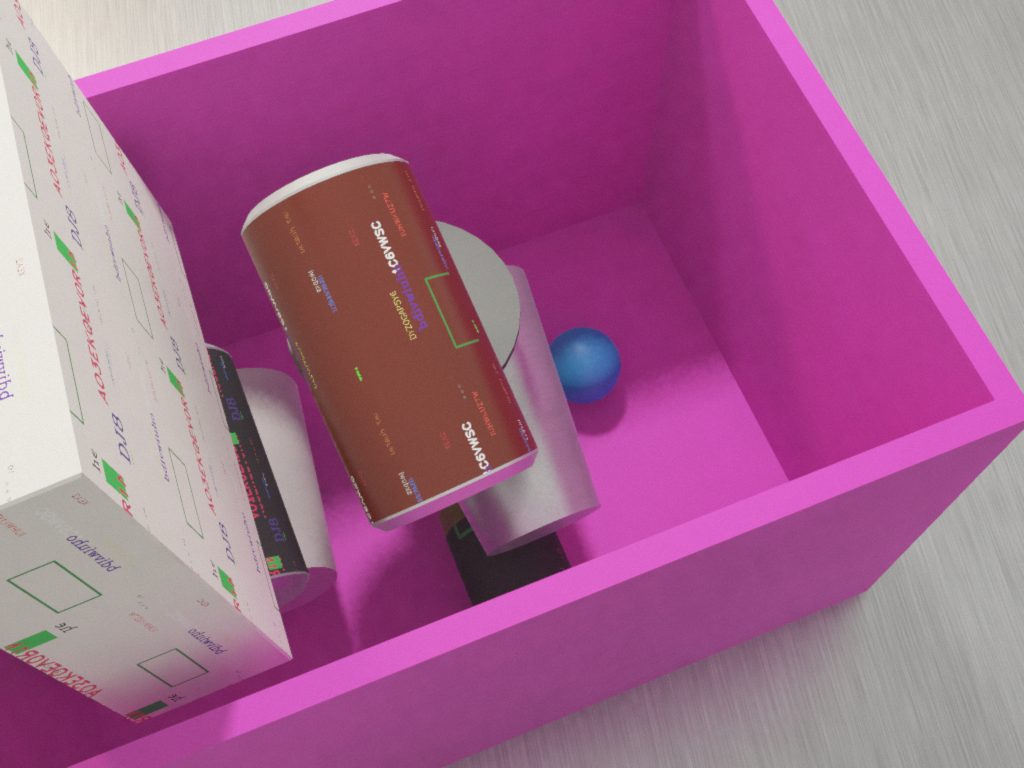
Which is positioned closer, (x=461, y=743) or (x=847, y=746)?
(x=461, y=743)

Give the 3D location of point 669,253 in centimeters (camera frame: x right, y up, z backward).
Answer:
(8.8, 7.3, -69.0)

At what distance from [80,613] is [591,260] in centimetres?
40.9

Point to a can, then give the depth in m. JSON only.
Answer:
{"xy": [387, 339], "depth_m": 0.411}

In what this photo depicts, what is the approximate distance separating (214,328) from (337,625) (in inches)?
6.68

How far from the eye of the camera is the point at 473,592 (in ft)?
1.885

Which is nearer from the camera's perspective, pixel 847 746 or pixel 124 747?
pixel 124 747

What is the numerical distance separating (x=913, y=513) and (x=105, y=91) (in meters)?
0.353

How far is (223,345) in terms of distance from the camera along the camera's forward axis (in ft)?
2.186

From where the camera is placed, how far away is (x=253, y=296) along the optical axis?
2.086 ft

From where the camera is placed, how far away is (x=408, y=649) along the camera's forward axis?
38.1 centimetres

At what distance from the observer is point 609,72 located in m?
0.586

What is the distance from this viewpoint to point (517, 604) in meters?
0.387

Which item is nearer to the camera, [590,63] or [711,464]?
[590,63]

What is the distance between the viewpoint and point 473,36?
0.526m

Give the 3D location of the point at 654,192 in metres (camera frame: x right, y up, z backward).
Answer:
(0.078, 0.105, -0.678)

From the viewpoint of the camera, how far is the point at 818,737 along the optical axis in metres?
0.584

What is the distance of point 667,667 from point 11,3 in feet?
1.286
